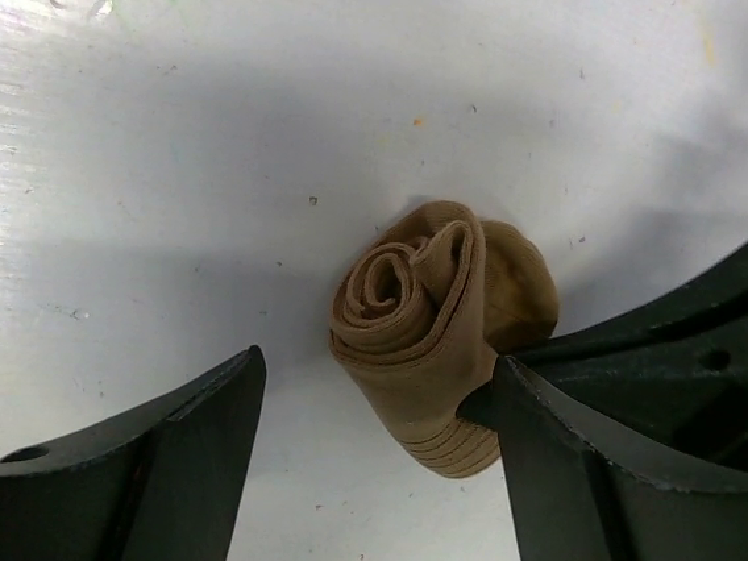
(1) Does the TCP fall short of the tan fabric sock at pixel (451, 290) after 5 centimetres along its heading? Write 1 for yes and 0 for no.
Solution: 0
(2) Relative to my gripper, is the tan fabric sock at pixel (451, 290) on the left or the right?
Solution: That's right.
